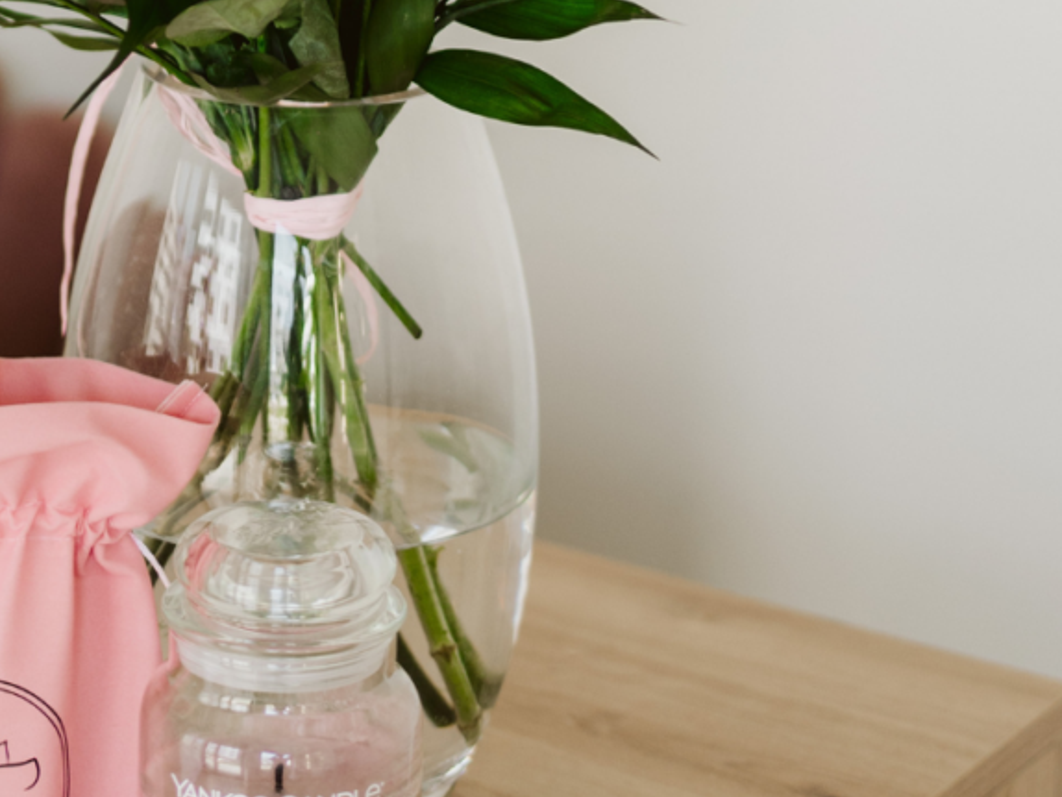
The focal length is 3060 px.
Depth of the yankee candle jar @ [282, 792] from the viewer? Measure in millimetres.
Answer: roughly 918 millimetres
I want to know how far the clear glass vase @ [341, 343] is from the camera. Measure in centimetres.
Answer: roughly 101.7 centimetres
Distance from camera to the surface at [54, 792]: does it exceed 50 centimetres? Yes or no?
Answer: yes
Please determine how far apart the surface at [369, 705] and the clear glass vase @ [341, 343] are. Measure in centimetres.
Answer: roughly 13.2 centimetres
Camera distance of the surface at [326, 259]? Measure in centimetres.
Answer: roughly 100.8 centimetres
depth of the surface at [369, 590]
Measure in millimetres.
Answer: roughly 941 millimetres
